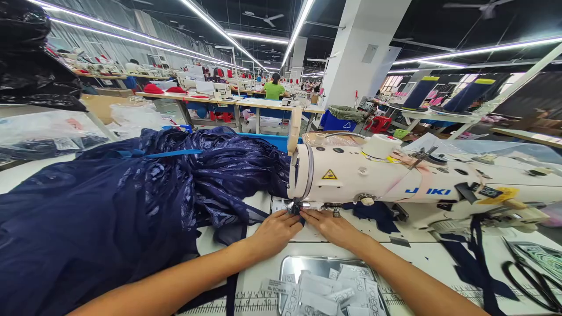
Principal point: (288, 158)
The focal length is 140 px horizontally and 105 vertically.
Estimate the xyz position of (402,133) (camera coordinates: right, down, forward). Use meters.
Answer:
(3.150, -0.900, 3.841)

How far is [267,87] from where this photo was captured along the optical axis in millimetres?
2593

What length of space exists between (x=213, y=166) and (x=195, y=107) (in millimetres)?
1992

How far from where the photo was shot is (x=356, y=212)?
36.2 centimetres

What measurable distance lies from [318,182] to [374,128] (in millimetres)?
4521

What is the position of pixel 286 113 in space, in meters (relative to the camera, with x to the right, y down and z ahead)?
(-0.029, -0.872, 2.053)

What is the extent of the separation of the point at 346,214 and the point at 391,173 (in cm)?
23.4

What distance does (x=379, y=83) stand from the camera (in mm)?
2273

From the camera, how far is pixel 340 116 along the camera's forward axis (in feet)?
7.388

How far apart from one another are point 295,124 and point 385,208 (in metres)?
0.363

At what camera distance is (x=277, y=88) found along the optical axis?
8.394 feet

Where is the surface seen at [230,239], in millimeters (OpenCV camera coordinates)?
(-114, 211, 274)

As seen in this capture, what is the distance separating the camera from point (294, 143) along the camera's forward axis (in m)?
0.226

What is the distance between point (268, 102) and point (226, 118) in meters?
1.729

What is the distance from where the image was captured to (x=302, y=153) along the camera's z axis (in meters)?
0.197

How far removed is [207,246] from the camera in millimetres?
269

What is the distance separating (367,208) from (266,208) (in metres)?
0.256

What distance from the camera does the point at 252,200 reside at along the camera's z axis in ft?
1.234
